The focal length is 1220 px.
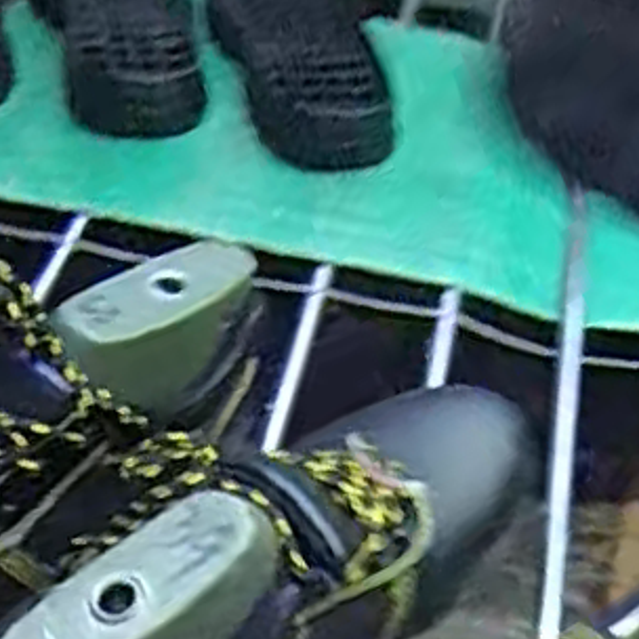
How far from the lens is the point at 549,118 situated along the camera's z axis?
753 mm

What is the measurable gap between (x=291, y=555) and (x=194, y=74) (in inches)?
17.92

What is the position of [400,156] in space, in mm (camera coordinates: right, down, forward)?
(49, -99, 758)

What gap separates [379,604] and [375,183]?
0.352m

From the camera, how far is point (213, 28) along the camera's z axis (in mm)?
847

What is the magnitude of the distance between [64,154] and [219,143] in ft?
0.311

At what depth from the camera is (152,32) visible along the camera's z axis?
82.4cm

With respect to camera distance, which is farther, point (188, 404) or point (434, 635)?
point (434, 635)

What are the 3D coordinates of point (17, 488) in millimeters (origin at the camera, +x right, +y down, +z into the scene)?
(-110, 62, 443)

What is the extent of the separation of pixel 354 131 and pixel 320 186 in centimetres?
4.3

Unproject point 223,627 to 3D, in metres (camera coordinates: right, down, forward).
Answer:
(-0.031, 0.099, 0.387)

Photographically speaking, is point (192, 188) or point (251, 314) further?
point (192, 188)

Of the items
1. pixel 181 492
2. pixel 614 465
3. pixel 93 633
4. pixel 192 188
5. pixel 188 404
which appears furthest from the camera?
pixel 614 465

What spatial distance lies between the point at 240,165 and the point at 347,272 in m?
0.105

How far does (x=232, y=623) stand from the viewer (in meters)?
0.390

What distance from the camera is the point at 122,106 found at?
2.489 ft

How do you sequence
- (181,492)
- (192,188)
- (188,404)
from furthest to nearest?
(192,188) > (188,404) > (181,492)

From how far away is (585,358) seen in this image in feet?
2.157

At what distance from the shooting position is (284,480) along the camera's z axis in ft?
1.372

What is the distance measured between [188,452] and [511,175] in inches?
15.80

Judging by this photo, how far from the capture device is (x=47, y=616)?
0.367 metres

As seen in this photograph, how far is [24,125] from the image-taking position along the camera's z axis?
0.753 metres

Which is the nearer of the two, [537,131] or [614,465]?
[537,131]
